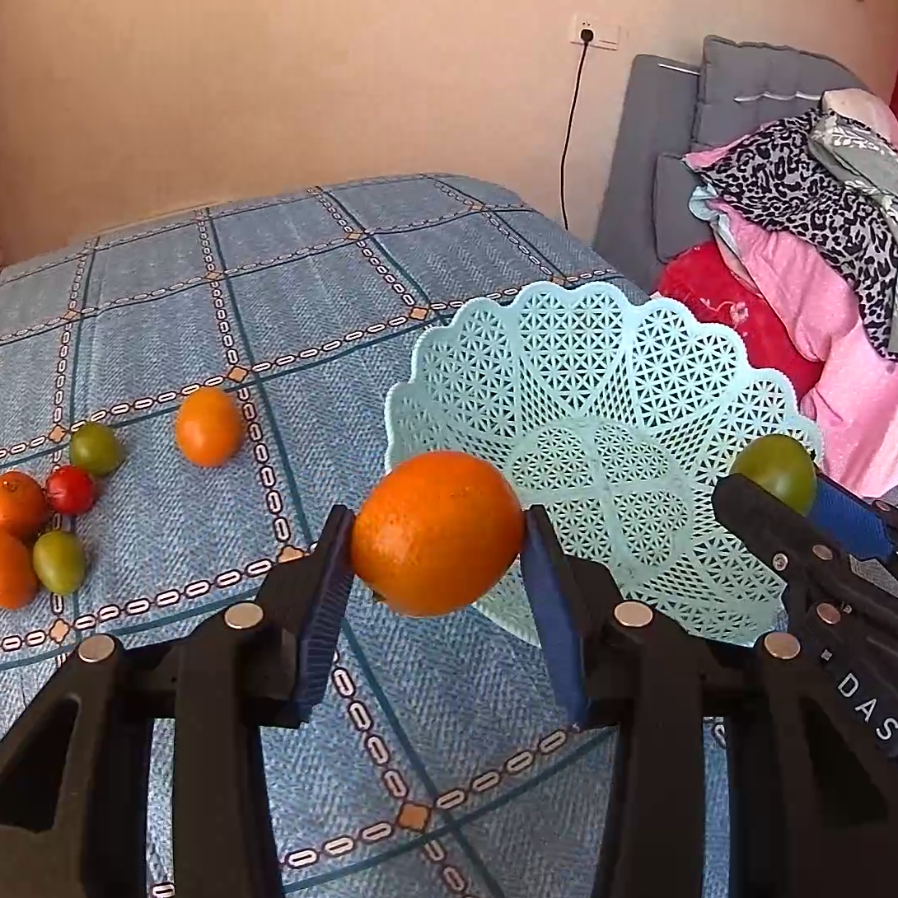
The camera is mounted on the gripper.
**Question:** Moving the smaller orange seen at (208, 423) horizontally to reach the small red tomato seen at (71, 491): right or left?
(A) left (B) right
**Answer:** A

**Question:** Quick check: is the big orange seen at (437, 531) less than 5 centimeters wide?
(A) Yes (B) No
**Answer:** A

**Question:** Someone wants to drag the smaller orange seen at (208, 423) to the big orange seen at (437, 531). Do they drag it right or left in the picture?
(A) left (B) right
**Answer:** B

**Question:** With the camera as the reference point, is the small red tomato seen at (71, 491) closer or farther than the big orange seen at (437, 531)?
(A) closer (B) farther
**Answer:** B

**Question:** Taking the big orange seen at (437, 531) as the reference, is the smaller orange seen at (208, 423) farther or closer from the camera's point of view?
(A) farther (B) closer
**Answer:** A

